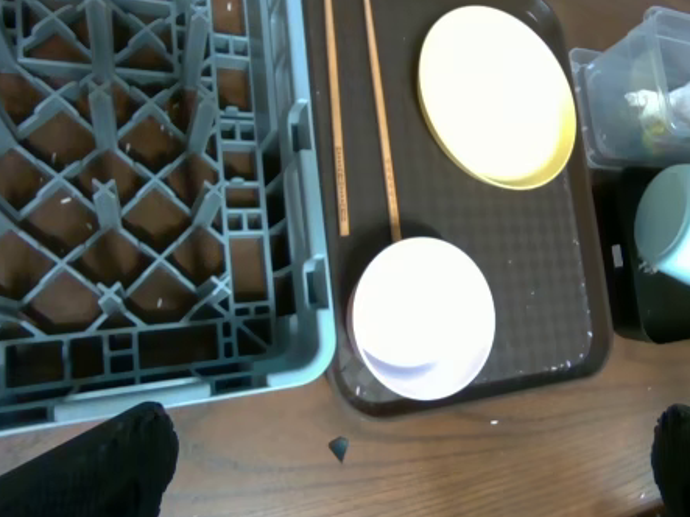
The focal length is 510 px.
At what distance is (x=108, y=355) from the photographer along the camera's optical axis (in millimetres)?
329

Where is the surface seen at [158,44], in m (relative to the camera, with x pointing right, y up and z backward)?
(-0.129, 0.149, -0.368)

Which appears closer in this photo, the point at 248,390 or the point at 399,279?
the point at 248,390

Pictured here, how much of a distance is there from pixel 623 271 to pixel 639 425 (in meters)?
0.165

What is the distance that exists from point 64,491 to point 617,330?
1.763 feet

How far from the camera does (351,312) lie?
366 mm

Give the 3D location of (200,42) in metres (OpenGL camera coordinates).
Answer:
(-0.092, 0.139, -0.337)

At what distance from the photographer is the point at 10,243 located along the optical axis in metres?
0.326

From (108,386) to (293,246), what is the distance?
141mm

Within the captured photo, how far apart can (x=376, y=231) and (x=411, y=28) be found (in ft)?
0.655

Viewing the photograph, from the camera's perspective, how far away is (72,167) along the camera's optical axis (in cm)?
33.5

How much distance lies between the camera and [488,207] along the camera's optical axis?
0.465 metres

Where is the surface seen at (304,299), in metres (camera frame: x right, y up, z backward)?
(-0.023, -0.024, -0.306)

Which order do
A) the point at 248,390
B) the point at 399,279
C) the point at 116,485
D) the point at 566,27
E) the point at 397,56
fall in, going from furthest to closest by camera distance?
the point at 566,27, the point at 397,56, the point at 399,279, the point at 248,390, the point at 116,485

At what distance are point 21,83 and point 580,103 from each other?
500 millimetres

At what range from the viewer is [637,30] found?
18.53 inches

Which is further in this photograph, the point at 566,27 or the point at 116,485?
the point at 566,27

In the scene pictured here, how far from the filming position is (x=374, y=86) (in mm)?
439

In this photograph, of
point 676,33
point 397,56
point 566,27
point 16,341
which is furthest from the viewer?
point 566,27

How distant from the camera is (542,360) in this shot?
462mm

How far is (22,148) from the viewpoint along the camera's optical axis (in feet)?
1.084

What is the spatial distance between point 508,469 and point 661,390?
0.221 m

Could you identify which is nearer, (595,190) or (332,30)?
(332,30)
